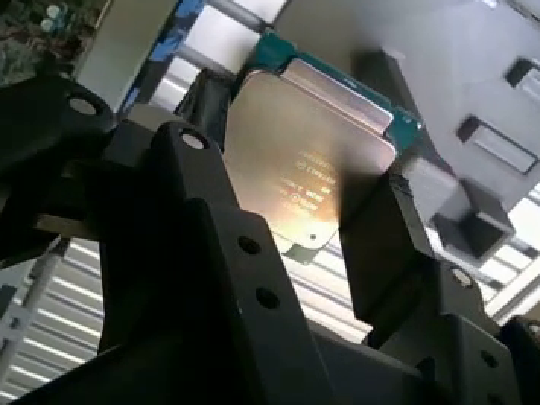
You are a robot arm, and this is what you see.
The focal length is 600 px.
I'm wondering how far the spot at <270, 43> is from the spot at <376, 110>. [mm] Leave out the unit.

29

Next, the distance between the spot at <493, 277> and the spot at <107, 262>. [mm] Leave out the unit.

436

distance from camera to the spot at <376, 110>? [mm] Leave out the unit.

138

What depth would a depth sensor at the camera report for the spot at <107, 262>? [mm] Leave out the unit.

101

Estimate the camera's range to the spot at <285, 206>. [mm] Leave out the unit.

146

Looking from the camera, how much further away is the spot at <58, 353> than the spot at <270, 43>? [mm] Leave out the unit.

396

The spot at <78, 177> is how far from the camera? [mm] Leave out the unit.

102

